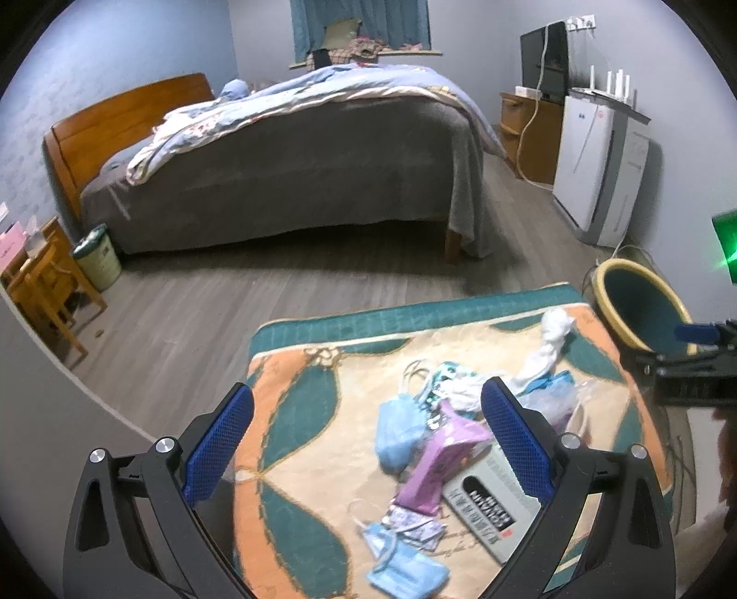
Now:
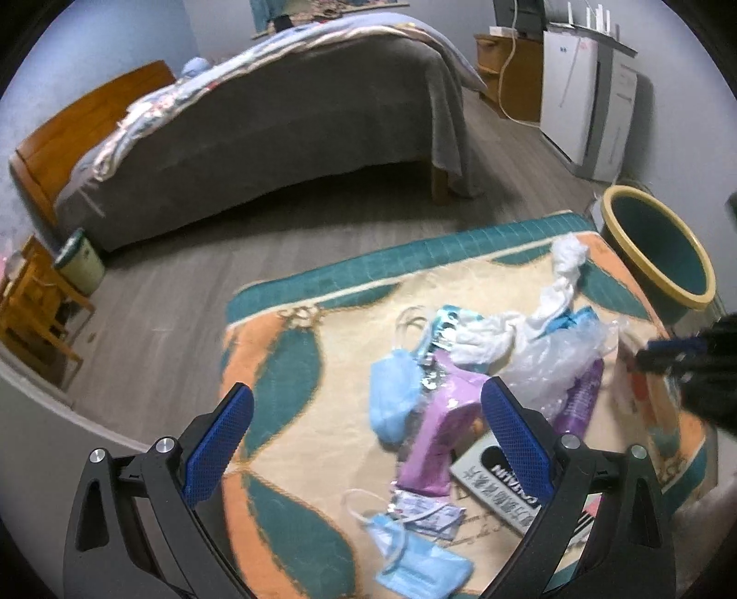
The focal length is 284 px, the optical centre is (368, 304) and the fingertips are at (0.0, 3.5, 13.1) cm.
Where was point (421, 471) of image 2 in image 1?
[417, 492]
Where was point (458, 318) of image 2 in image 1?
[455, 373]
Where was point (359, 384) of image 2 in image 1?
[369, 418]
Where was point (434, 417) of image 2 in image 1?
[433, 450]
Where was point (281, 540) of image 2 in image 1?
[285, 541]
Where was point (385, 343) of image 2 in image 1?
[393, 387]
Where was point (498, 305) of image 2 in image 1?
[490, 364]
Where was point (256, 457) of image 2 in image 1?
[272, 469]
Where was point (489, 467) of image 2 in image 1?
[468, 491]
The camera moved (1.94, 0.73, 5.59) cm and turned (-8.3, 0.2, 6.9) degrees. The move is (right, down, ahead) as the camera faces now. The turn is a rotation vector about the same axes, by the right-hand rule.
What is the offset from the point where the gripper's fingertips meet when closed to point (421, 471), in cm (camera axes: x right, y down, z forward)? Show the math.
Same point in image 1: (417, 492)
Lens distortion: too large to triangulate
Depth ≈ 17.1 cm
Right of the camera ≈ 3.7 cm
Down from the camera ≈ 11.6 cm
Offset = (right, down, depth) − fingertips = (3.7, 11.6, 17.1) − (0.0, 3.5, 13.1) = (3.7, 8.1, 4.0) cm
Would closing now pinch that exact spot? no
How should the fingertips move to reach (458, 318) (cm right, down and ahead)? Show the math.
Same point in image 1: (455, 373)
Lens distortion: small
With the camera's turn undone = (455, 373) rotated by (8.3, -0.2, -6.9) degrees = (457, 320)
Parallax in y = 320 − 318 = 2 px, too small to triangulate
Depth ≈ 26.0 cm
Right of the camera ≈ 8.5 cm
Down from the camera ≈ 1.3 cm
Offset = (right, down, depth) − fingertips = (8.5, 1.3, 26.0) − (0.0, 3.5, 13.1) = (8.5, -2.2, 12.9) cm
Would closing now pinch that exact spot? no
